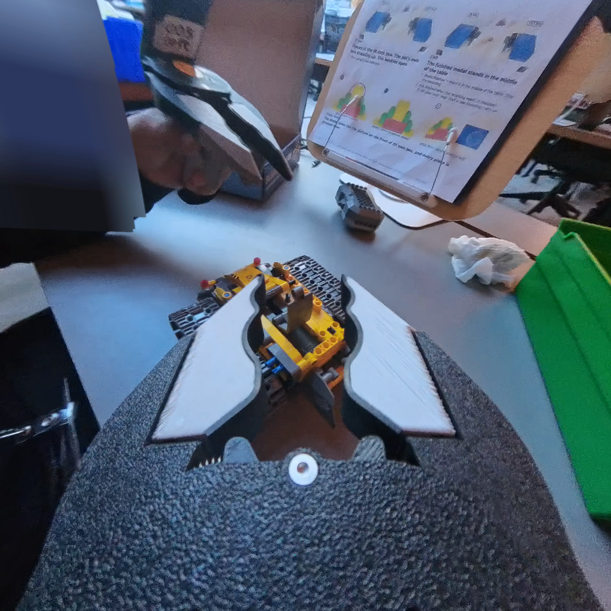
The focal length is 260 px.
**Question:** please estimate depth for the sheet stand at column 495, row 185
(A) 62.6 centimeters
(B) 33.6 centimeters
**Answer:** (B) 33.6 centimeters

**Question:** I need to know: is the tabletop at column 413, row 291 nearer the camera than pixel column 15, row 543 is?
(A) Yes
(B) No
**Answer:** (B) No

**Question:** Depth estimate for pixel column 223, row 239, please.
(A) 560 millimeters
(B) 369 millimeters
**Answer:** (B) 369 millimeters

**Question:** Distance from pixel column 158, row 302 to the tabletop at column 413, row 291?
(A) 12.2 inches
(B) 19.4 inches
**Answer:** (A) 12.2 inches

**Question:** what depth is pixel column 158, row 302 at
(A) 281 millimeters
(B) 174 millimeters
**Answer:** (A) 281 millimeters

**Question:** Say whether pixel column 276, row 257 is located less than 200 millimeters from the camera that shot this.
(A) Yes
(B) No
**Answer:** (B) No

